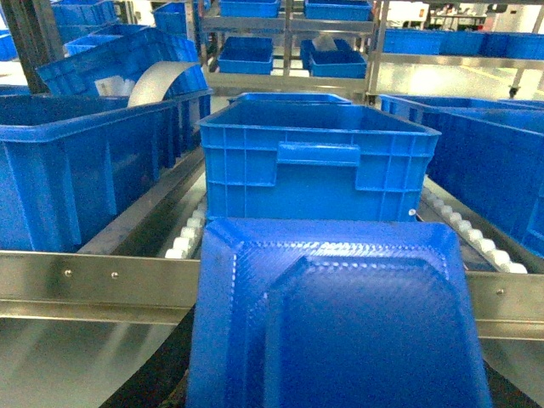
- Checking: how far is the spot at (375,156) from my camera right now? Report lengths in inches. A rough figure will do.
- 17 inches
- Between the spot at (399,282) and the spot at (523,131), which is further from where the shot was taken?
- the spot at (523,131)
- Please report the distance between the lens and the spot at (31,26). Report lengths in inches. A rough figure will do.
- 37 inches
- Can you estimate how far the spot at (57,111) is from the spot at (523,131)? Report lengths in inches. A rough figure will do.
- 36 inches
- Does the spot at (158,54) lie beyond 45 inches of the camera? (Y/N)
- N
